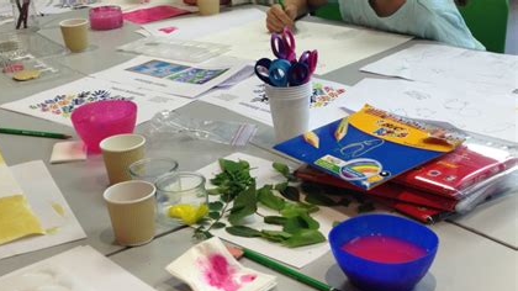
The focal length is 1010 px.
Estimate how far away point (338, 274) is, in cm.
111.3
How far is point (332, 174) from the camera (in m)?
1.24
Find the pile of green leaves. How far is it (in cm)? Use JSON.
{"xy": [254, 199], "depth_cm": 123.4}
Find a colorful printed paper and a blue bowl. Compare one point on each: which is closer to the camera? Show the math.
Colorful printed paper: pixel (91, 93), depth ≈ 170.7 cm
Blue bowl: pixel (384, 270), depth ≈ 105.1 cm
Comparison: 105.1 < 170.7
Answer: blue bowl
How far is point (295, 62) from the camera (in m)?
1.35
